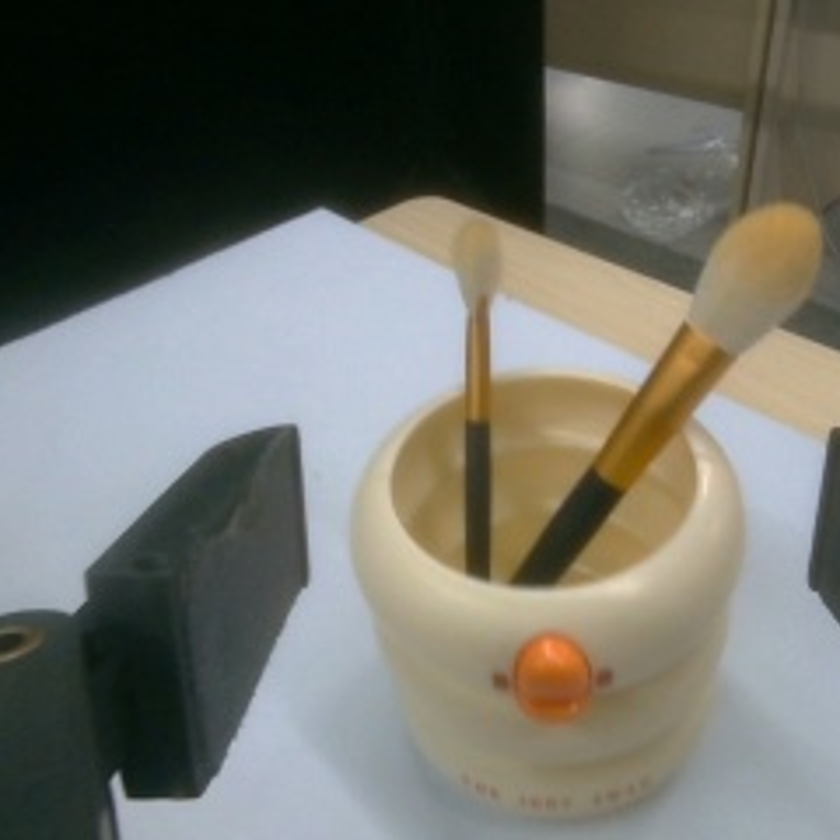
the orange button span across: 2.1 cm.
